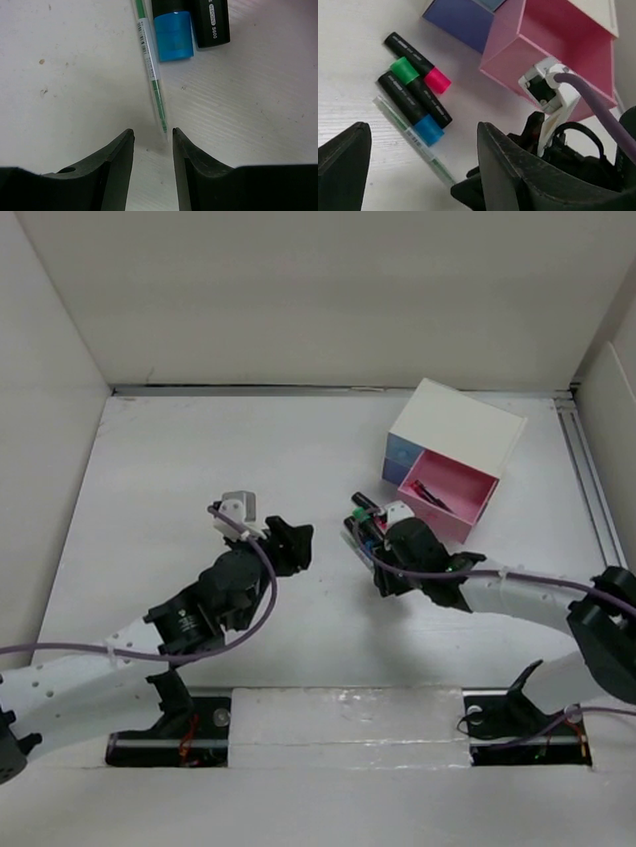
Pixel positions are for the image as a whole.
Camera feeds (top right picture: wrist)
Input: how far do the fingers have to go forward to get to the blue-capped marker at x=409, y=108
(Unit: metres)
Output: 0.156m.
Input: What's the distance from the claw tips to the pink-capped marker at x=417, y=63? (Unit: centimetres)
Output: 29.5cm.
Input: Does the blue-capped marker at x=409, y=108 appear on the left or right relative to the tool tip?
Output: Left.
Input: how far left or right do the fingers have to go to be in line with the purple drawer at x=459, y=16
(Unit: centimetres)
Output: Right by 4.1cm.
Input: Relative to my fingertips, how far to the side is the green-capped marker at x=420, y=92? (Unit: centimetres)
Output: Left by 1.3cm.
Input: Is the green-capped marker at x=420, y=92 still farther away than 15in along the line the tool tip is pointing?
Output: No.
